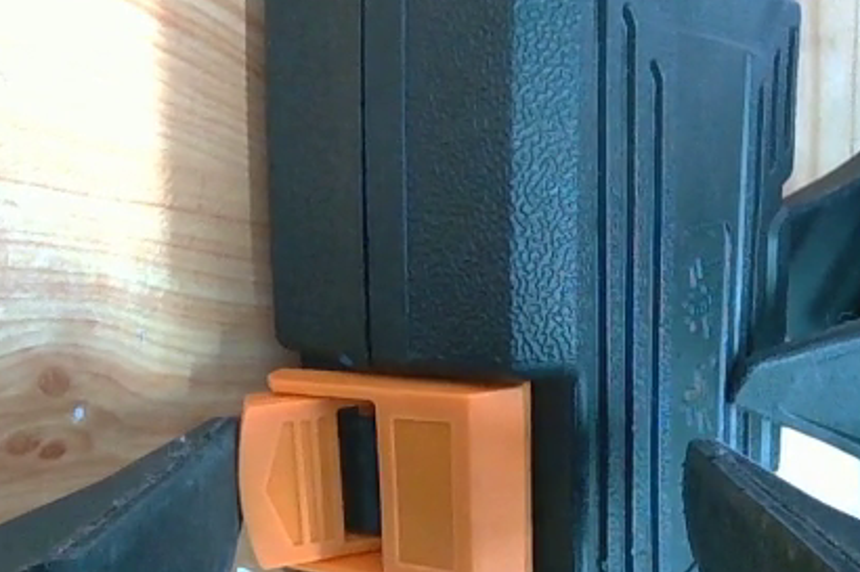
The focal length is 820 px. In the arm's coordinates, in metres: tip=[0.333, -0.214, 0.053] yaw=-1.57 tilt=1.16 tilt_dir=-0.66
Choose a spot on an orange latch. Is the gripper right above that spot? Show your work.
Orange latch: pixel (389, 506)
Where the gripper would land: (463, 446)
Gap right in the image ≈ -0.018 m
Gap up in the image ≈ -0.008 m
Image right, in the arm's axes = (cos(yaw), sin(yaw)) = (cos(-1.57), sin(-1.57)) = (0.001, -1.000)
Image up, in the arm's axes = (-sin(yaw), cos(yaw)) = (1.000, 0.001)
Move = gap right · image right + gap up · image up = -0.018 · (0.001, -1.000) + (-0.008) · (1.000, 0.001) = (-0.008, 0.018) m
Goal = tip + move = (0.333, -0.214) + (-0.008, 0.018) = (0.325, -0.196) m
Distance to move = √((-0.008)² + 0.018²) = 0.01970 m
Lined up (within 0.02 m)? 0.01970 < 0.02, so yes
